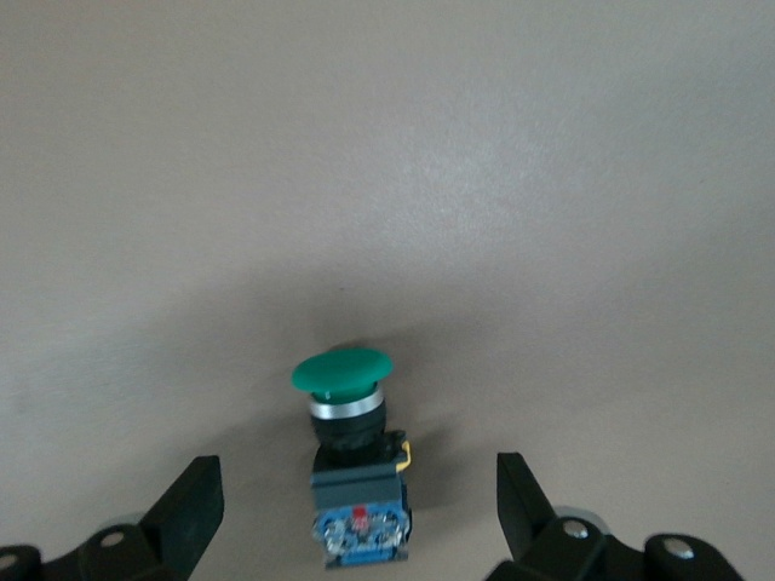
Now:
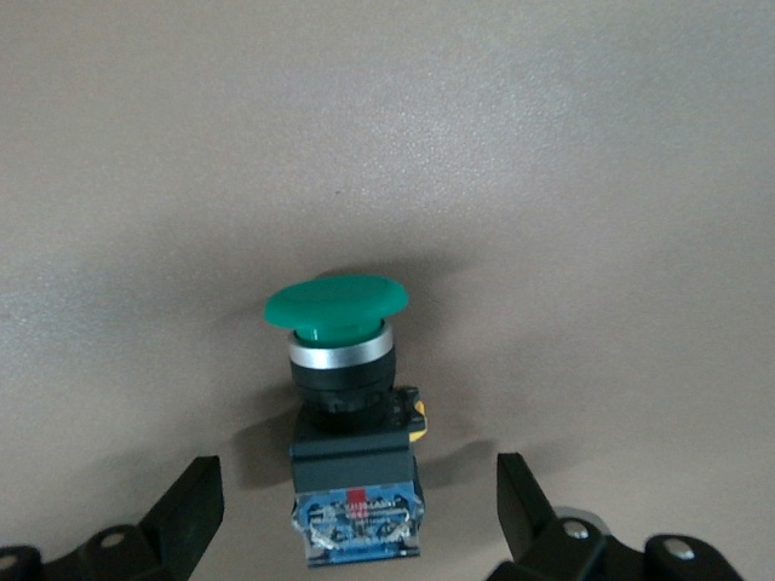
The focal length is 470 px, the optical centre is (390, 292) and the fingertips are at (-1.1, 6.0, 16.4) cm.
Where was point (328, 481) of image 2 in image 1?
[339, 501]
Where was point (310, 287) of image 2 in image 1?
[324, 359]
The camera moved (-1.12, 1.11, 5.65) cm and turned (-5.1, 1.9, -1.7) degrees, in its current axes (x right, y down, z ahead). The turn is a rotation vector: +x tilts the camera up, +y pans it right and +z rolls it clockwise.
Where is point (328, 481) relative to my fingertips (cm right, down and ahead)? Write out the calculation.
In image 1: (339, 501)
Lens distortion: small
Corrected for the turn = (339, 501) rotated by (5.1, -1.9, 1.7) degrees = (320, 452)
Parallax in y = 452 - 481 = -29 px
Pixels from centre = 452 - 292 = 160 px
Depth = (focal length · move down - pixels from centre · move ahead) / parallax = (470 · 1.11 - 160 · 5.65) / (-29) = (521.7 - 904) / (-29) = -382.3 / (-29) = 13.2 cm
Right of the camera = (x - centre x) · depth / focal length = (328 - 390) · 13.2 / 470 = -1.7 cm
Down from the camera = (y - centre y) · depth / focal length = (481 - 292) · 13.2 / 470 = 5.3 cm
Offset = (right, down, depth) - fingertips = (-1.7, 5.3, 13.2) - (-1.1, 6.0, 16.4) = (-0.6, -0.7, -3.2) cm
Between the fingers? maybe
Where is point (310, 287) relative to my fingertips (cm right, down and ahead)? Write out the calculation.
In image 1: (324, 359)
Lens distortion: small
Corrected for the turn = (324, 359) rotated by (5.1, -1.9, 1.7) degrees = (307, 315)
Parallax in y = 315 - 287 = 28 px
Pixels from centre = 315 - 292 = 23 px
Depth = (focal length · move down - pixels from centre · move ahead) / parallax = (470 · 1.11 - 23 · 5.65) / 28 = (521.7 - 129.95) / 28 = 391.75 / 28 = 14.0 cm
Right of the camera = (x - centre x) · depth / focal length = (310 - 390) · 14.0 / 470 = -2.4 cm
Down from the camera = (y - centre y) · depth / focal length = (287 - 292) · 14.0 / 470 = -0.1 cm
Offset = (right, down, depth) - fingertips = (-2.4, -0.1, 14.0) - (-1.1, 6.0, 16.4) = (-1.3, -6.1, -2.4) cm
Between the fingers? no
